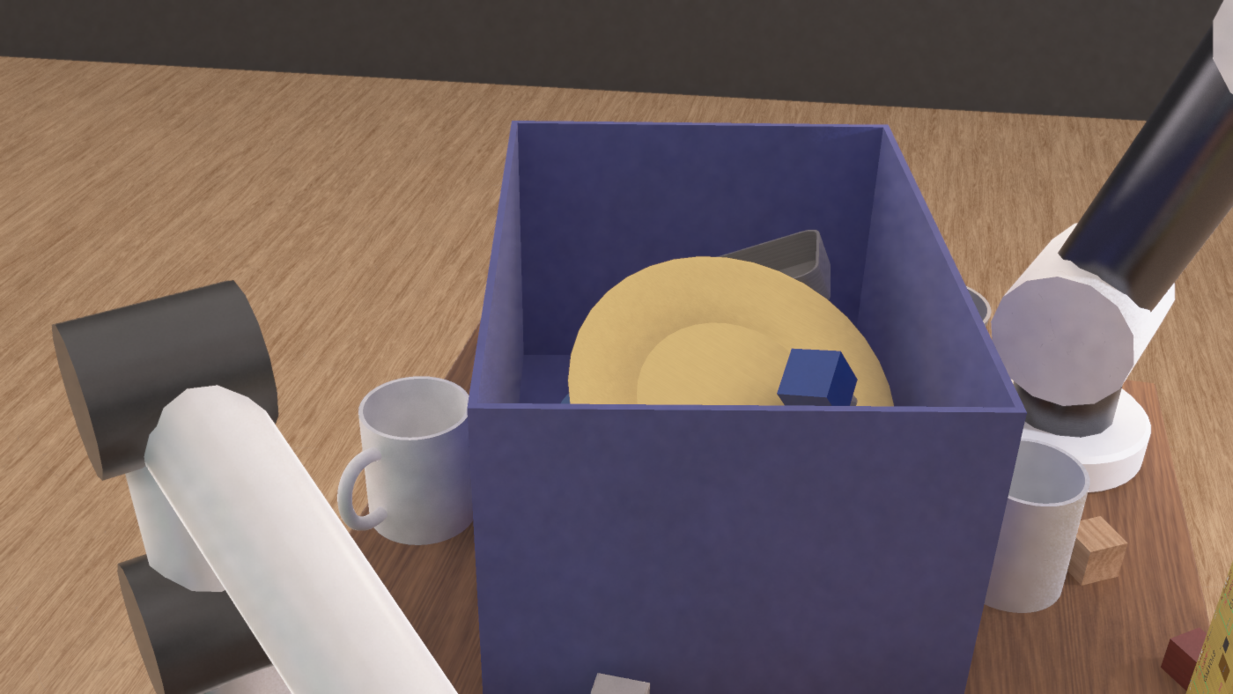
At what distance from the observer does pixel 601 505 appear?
0.729 metres

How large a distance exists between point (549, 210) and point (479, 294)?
1.396 meters

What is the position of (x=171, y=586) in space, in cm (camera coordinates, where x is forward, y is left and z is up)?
(59.5, 20.4, -11.0)

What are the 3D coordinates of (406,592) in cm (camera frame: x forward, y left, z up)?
(89.0, 14.4, -16.8)

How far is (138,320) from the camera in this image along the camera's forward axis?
561 mm

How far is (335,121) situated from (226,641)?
2688 millimetres

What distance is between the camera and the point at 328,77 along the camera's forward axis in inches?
134.13

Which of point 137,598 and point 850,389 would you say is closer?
point 137,598

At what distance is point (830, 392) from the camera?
0.832 m

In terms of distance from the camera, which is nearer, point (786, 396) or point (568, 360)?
point (786, 396)

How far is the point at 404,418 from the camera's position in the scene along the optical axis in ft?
3.154

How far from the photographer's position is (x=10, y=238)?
2613mm

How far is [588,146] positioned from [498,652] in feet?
1.409

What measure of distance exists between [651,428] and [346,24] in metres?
2.870

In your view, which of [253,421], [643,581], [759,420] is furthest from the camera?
[643,581]

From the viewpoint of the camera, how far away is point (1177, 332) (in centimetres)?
237.2

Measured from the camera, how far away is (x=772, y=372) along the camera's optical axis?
0.905m
